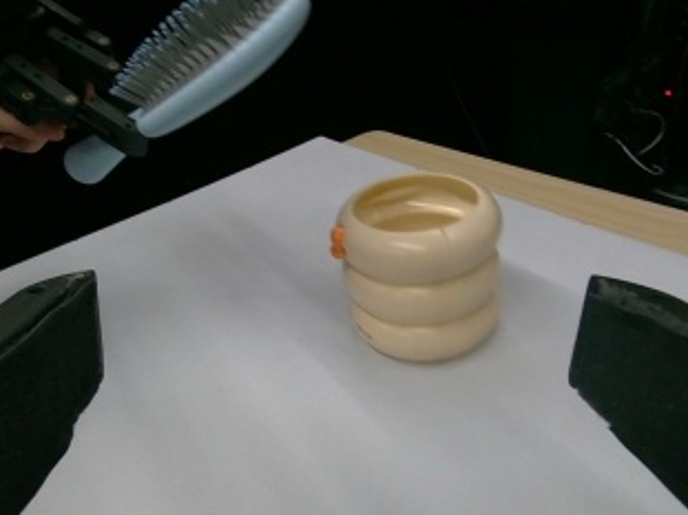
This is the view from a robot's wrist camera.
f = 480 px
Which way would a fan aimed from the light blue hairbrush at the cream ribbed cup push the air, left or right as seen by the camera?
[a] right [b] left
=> [a] right
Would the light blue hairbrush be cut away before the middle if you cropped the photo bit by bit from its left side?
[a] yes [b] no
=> [a] yes
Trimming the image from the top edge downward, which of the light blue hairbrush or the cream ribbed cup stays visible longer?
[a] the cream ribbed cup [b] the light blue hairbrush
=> [a] the cream ribbed cup
